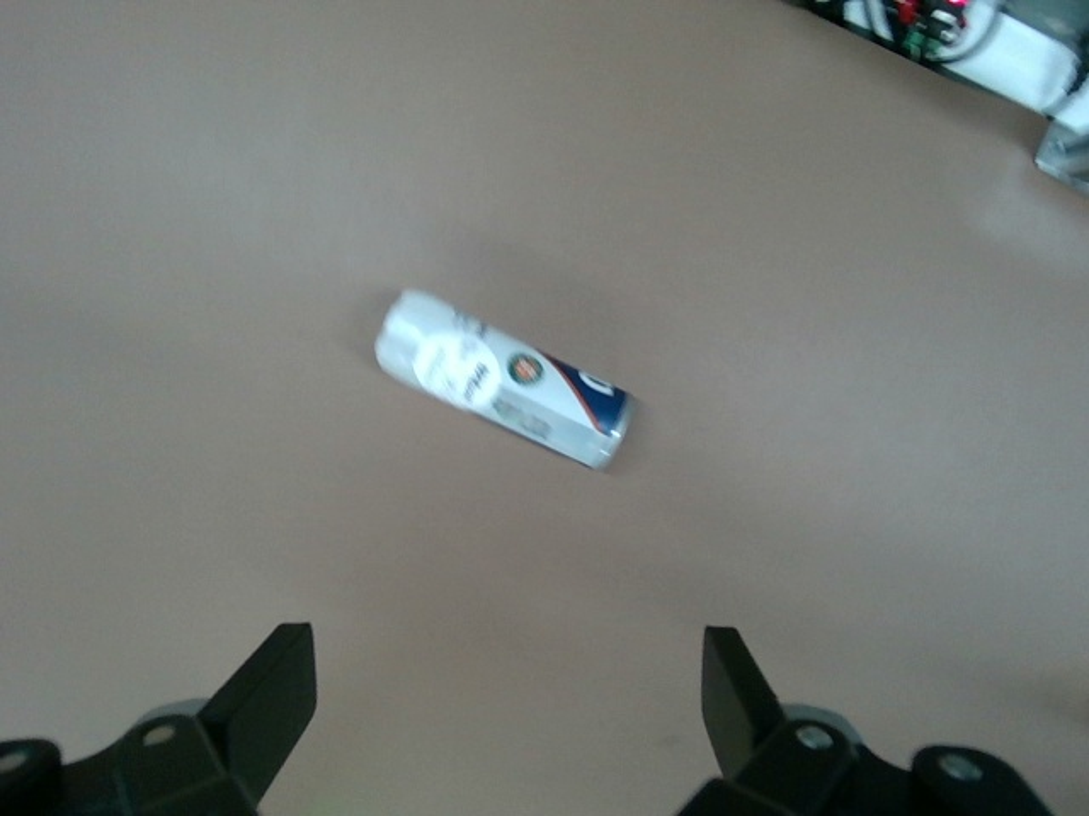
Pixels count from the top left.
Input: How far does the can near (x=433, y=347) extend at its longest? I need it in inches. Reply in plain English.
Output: End to end, the can near (x=433, y=347) spans about 8.5 inches.
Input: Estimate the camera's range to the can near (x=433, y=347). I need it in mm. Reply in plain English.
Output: The distance between the lens and the can near (x=433, y=347) is 533 millimeters.
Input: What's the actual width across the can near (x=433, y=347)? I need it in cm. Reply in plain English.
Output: The width across the can near (x=433, y=347) works out to 6.9 centimeters.
